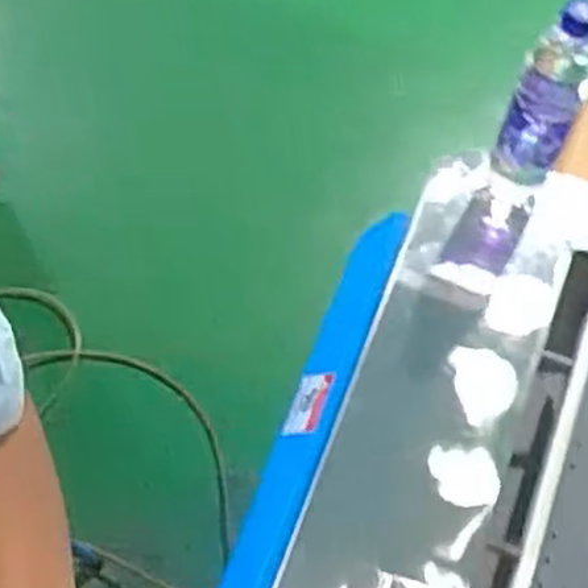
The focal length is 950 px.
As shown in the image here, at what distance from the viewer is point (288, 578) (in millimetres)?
819

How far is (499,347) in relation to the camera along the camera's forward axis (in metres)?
0.906

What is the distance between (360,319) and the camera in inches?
37.83

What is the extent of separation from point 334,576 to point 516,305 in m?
0.355

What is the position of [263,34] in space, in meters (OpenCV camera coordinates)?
(-0.066, -0.561, 2.195)

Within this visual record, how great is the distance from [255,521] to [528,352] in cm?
30.5

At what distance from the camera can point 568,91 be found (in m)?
0.866

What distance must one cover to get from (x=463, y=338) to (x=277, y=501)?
0.781 ft

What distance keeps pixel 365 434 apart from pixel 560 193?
1.033 ft

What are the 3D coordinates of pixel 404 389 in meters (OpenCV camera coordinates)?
(0.106, 0.093, 0.910)

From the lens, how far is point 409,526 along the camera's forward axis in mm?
833

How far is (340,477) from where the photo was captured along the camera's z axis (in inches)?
34.73

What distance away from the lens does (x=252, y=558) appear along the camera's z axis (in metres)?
0.863

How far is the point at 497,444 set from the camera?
2.822 ft

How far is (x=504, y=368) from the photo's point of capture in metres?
0.889

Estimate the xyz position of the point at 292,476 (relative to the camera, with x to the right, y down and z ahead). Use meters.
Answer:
(-0.002, 0.176, 0.901)

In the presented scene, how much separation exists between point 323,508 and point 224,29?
1544mm

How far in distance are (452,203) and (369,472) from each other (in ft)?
0.993
